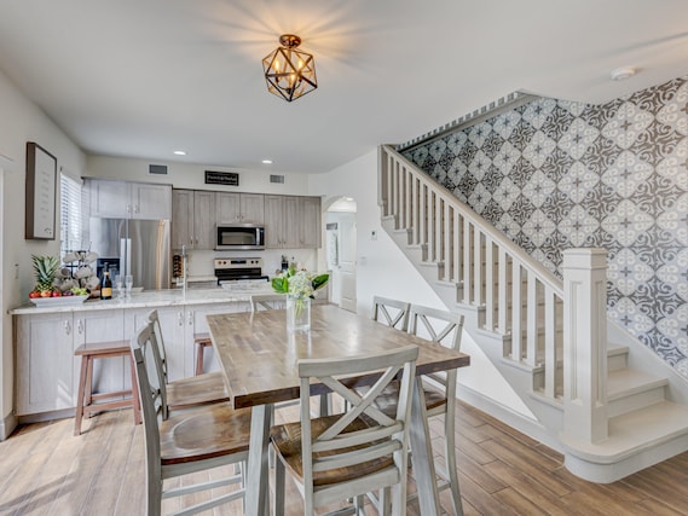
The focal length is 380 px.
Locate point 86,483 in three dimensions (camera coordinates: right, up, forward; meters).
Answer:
(-1.53, -1.35, 2.32)

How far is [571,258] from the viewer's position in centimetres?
230

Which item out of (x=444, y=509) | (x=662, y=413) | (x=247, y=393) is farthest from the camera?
(x=662, y=413)

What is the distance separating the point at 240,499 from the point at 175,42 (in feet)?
8.85

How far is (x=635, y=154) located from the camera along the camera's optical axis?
117 inches

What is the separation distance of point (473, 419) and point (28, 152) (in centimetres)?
425

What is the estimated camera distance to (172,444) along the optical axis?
5.30ft

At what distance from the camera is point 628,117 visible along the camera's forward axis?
9.87ft

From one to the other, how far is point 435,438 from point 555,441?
0.81 meters

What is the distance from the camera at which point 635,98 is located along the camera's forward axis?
117 inches

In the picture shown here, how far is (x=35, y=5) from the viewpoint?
6.50 ft

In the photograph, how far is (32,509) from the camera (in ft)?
6.86

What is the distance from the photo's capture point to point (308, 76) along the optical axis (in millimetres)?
2638

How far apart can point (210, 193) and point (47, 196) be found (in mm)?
2394

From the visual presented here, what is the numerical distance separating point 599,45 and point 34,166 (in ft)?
14.0

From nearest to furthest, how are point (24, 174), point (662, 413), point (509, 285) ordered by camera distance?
point (662, 413), point (24, 174), point (509, 285)

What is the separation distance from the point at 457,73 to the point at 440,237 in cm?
156

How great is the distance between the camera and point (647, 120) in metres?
2.89

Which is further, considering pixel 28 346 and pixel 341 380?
pixel 28 346

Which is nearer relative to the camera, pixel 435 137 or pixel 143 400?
pixel 143 400

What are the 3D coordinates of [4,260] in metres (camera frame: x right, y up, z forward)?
(-2.47, -0.02, 2.85)

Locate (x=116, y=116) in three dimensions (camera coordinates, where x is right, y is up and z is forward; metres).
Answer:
(-2.11, 1.32, 3.61)

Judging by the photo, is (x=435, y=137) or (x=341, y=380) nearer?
(x=341, y=380)
